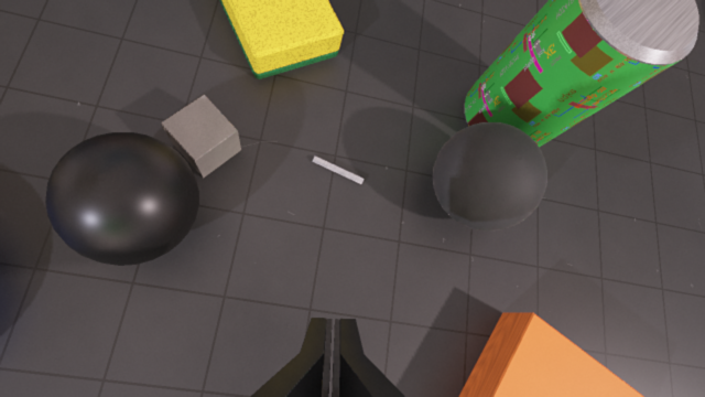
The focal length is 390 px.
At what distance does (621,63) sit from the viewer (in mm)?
182

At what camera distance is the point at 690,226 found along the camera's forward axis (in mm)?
306

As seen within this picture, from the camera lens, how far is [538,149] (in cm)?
22.3

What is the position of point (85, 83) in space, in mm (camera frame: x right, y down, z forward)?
(-166, -71, 245)

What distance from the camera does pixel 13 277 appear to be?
0.688 ft

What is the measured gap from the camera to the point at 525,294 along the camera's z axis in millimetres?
264

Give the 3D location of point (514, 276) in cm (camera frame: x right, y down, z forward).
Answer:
(11.0, 5.2, 26.6)

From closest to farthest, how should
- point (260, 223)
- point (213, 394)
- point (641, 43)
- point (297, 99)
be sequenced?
point (641, 43), point (213, 394), point (260, 223), point (297, 99)

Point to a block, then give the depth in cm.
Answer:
(203, 135), 22.0 cm

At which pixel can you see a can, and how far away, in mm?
[579,62], 193 mm

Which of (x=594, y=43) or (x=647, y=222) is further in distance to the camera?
(x=647, y=222)

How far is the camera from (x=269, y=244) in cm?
24.0

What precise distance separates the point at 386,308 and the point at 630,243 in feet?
0.637

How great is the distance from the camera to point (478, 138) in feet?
0.725

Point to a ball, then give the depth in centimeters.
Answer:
[122, 199], 17.0 centimeters

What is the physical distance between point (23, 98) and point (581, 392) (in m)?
0.364

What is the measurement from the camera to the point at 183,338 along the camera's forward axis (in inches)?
8.56

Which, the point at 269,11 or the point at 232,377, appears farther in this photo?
the point at 269,11

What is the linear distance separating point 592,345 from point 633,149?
0.161m

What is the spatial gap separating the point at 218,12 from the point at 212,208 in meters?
0.142
